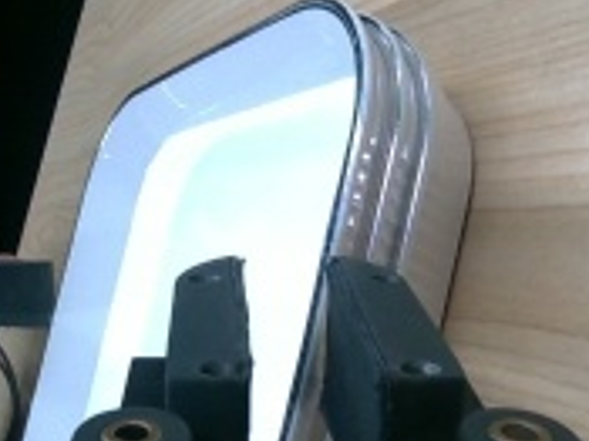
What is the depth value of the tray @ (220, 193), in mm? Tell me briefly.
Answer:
The tray @ (220, 193) has a depth from the camera of 202 millimetres.
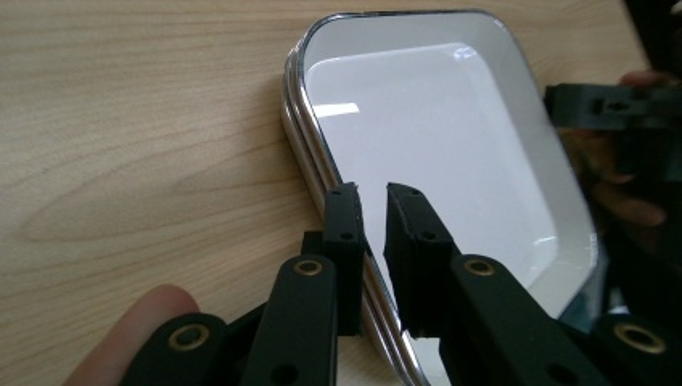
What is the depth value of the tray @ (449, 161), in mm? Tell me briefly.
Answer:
The tray @ (449, 161) has a depth from the camera of 182 millimetres.
